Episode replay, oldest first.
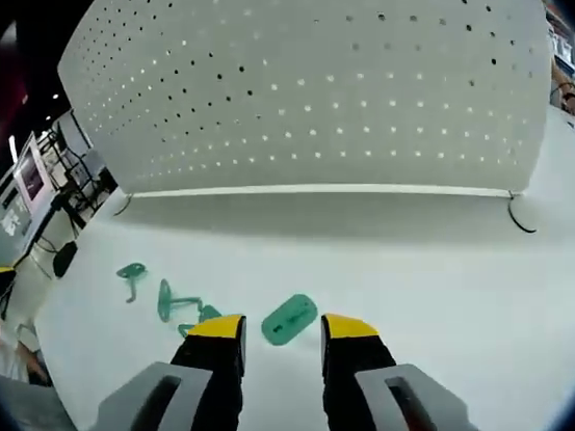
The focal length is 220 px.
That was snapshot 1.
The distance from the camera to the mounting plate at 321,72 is 15.4 centimeters.
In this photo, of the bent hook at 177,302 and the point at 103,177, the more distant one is the point at 103,177.
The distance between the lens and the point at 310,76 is 15.9 centimeters.
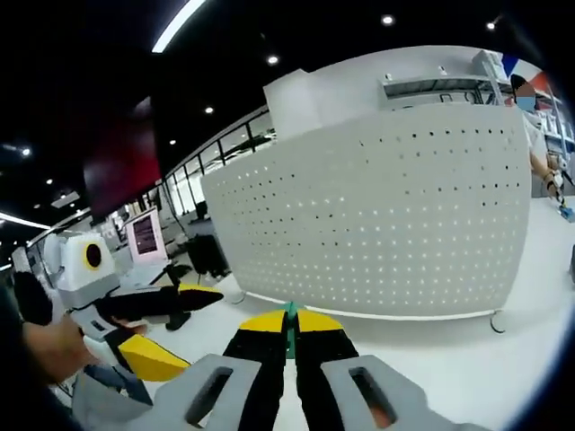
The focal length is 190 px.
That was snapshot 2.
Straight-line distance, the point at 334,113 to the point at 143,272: 272.7 centimeters.
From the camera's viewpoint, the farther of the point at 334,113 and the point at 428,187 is the point at 334,113.
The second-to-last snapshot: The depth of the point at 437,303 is 12.9 centimeters.
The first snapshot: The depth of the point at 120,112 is 23.2 centimeters.
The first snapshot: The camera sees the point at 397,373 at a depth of 5.4 centimeters.
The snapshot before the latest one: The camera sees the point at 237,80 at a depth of 17.6 centimeters.
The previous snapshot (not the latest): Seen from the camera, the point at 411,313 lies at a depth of 13.2 centimeters.
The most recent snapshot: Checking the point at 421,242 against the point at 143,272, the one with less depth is the point at 421,242.
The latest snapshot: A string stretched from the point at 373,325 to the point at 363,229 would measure 20.5 centimeters.
